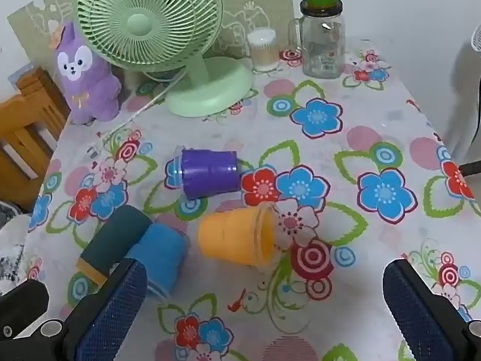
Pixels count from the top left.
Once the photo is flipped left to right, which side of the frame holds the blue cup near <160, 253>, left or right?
Right.
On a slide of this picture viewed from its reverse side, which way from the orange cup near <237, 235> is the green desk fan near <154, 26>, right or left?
Right.
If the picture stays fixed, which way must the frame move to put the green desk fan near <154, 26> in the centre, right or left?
Left.
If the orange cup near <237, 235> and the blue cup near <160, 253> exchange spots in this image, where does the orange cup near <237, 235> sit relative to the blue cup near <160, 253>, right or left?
Left.
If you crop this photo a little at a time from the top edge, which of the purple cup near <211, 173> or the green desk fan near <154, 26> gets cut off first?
The green desk fan.
